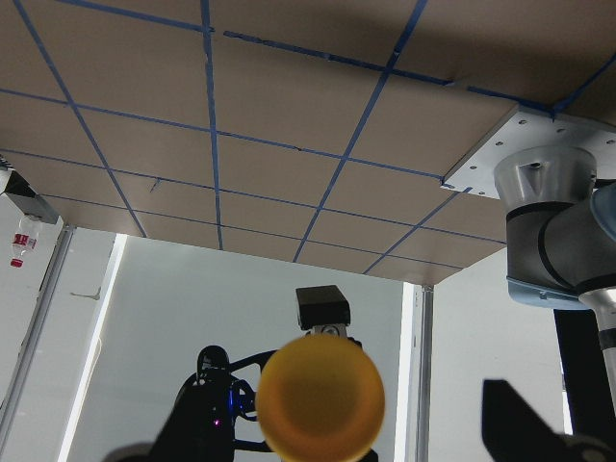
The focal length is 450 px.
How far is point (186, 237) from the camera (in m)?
1.357
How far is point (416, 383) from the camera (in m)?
1.458
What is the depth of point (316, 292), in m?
0.269
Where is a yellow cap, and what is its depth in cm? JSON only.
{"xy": [320, 394], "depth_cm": 16.1}
